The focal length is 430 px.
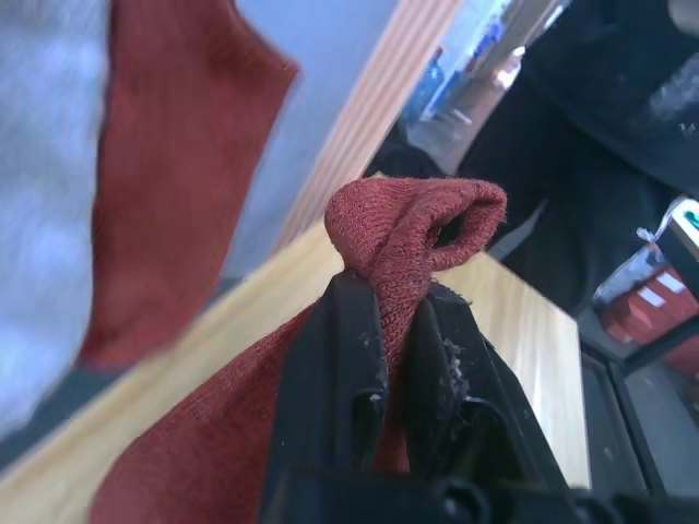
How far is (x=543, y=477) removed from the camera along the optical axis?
5.6 cm

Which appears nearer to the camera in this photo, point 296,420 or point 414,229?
point 296,420

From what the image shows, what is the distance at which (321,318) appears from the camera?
0.241 feet

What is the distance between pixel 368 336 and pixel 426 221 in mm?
29

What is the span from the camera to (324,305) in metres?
0.076

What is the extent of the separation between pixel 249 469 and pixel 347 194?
63 millimetres

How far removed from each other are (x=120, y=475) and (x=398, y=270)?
0.078m

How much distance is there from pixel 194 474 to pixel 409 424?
0.047 meters

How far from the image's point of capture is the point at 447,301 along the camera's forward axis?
0.079 metres

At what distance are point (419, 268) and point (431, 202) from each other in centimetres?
1.7

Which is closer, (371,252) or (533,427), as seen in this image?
(533,427)

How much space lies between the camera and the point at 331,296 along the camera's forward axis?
3.05 inches

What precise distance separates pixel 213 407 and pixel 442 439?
0.050 metres

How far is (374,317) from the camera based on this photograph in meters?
0.072

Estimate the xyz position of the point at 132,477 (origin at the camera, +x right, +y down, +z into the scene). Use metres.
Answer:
(-0.048, 0.048, 0.092)

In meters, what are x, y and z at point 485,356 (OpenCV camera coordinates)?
(0.022, 0.016, 0.070)

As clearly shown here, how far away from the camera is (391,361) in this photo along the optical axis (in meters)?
0.078

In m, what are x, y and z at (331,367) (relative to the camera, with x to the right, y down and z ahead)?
(-0.003, 0.016, 0.065)

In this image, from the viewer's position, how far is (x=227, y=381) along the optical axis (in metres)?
0.092

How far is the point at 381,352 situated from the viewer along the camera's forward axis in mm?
67
